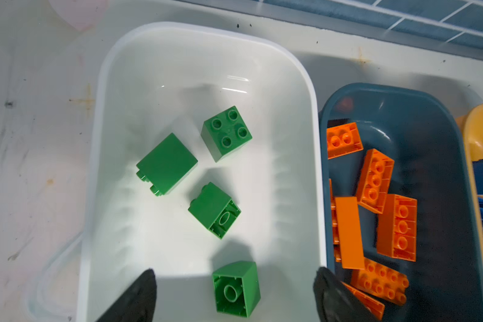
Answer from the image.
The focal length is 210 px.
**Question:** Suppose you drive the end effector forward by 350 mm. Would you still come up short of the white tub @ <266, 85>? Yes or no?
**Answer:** No

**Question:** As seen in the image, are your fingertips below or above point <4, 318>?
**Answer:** Above

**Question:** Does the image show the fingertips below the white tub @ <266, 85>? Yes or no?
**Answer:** Yes

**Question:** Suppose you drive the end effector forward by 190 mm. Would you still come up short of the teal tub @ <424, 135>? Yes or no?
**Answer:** No

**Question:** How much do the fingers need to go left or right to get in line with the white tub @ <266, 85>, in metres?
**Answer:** Right: 0.034 m

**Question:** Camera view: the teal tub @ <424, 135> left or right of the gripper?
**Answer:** Right

